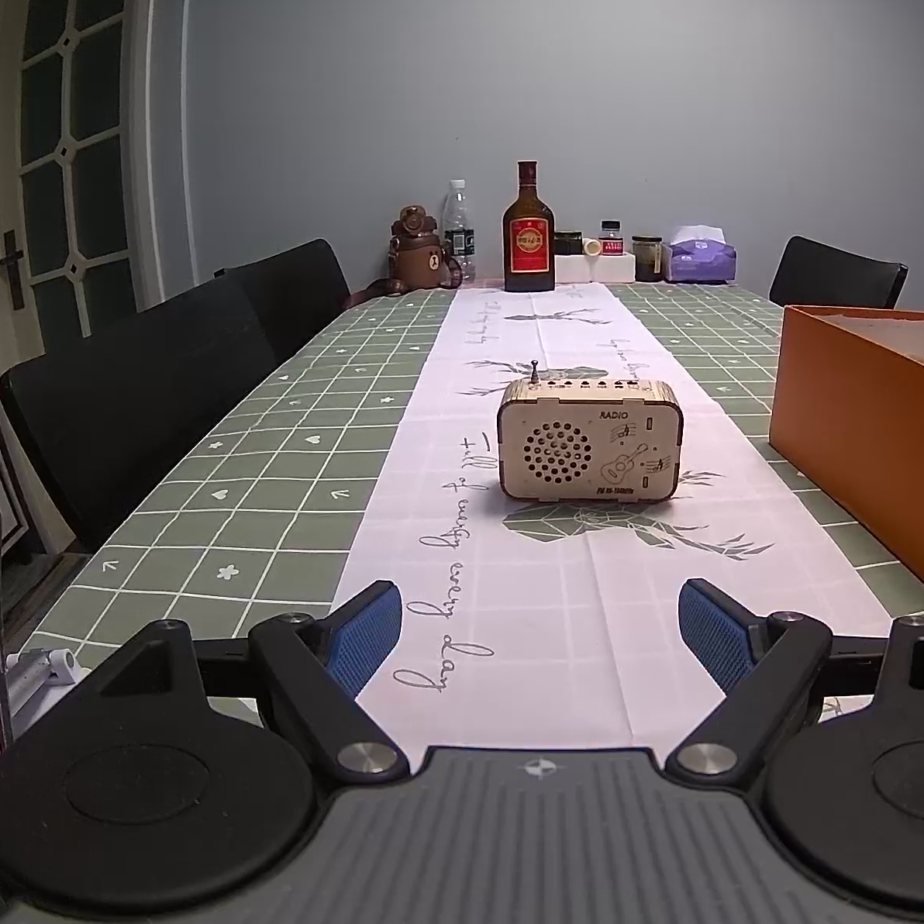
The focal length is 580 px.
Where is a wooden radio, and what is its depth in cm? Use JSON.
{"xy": [573, 439], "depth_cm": 35.9}
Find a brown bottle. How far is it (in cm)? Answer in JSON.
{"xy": [525, 222], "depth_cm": 102.5}
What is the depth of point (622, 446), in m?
0.360
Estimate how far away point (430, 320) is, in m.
0.880
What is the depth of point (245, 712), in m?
0.197
